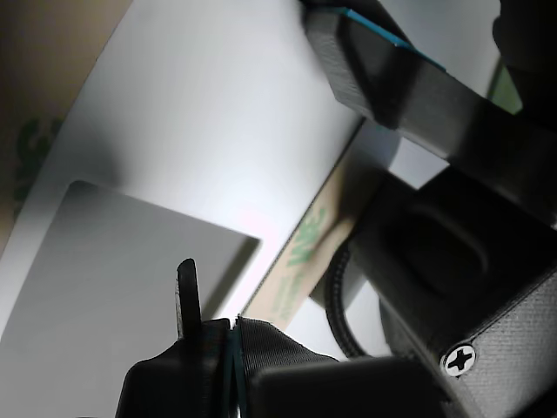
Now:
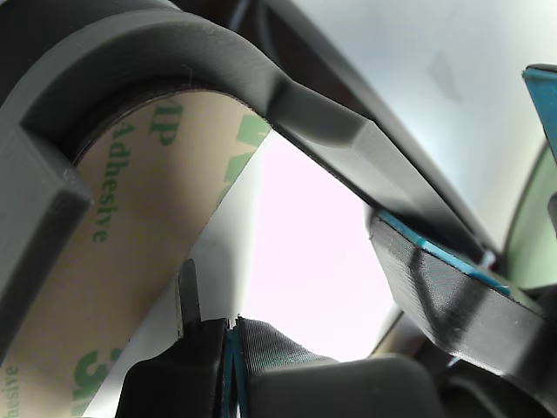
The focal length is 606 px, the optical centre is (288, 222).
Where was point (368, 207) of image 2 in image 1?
[301, 5]
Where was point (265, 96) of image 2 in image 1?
out of view
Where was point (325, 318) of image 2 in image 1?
[268, 123]
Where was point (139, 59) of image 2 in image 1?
out of view
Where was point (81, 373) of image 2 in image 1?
[23, 147]
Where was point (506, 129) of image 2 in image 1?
[466, 16]
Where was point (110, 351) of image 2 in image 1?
[50, 125]
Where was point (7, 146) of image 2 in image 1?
out of view
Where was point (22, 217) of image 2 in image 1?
out of view
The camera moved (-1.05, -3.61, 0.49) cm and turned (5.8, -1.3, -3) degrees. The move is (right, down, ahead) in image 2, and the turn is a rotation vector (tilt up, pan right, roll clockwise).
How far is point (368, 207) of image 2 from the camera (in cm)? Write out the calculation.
In image 1: (301, 5)
Lens distortion: too large to triangulate
Estimated depth ≈ 14.6 cm
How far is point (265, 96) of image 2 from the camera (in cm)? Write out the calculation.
In image 1: out of view, so can't triangulate
Estimated depth ≈ 11.3 cm
